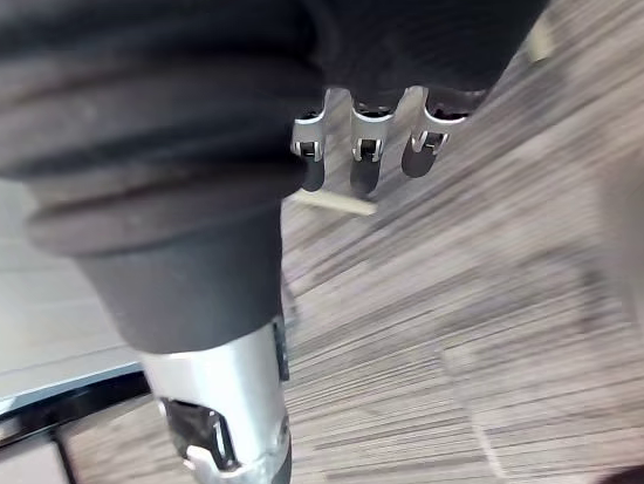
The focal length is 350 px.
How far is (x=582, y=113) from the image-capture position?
519 mm

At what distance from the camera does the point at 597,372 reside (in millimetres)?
504

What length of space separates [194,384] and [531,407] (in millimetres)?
643

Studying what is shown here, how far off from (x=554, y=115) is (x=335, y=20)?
59.4cm

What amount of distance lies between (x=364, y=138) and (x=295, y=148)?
0.035m

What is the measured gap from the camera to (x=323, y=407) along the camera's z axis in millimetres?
792

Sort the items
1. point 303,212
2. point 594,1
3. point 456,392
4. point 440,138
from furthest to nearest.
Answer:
point 303,212 > point 456,392 > point 594,1 > point 440,138

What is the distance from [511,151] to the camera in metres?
0.573

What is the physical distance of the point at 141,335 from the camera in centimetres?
6.4

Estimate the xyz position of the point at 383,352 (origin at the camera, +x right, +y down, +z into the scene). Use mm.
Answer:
(124, 222, 703)

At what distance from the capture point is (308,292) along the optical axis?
0.810 metres

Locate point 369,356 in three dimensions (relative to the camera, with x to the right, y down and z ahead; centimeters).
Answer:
(9.8, 23.8, 72.2)

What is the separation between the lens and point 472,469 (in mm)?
605

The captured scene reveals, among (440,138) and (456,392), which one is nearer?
(440,138)

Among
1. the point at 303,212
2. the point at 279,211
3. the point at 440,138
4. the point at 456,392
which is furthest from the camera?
the point at 303,212

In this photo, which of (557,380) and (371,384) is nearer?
(557,380)

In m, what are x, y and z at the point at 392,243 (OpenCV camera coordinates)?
(0.136, 0.003, 0.688)

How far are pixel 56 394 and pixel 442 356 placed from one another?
0.586 meters

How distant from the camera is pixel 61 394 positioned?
42.0 cm

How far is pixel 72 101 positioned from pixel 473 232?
2.061 ft

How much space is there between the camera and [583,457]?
50.8 centimetres

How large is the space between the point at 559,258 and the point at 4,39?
632mm
